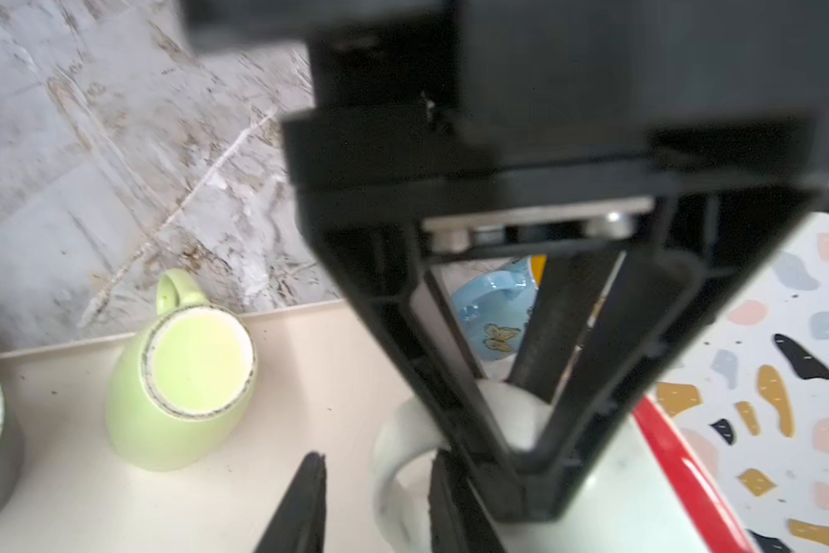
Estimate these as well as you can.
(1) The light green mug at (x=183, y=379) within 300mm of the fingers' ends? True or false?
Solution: true
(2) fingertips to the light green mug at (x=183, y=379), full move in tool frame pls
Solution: left by 97mm, down by 70mm, forward by 98mm
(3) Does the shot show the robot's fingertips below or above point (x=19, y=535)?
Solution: above
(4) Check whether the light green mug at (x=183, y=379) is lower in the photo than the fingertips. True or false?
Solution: false
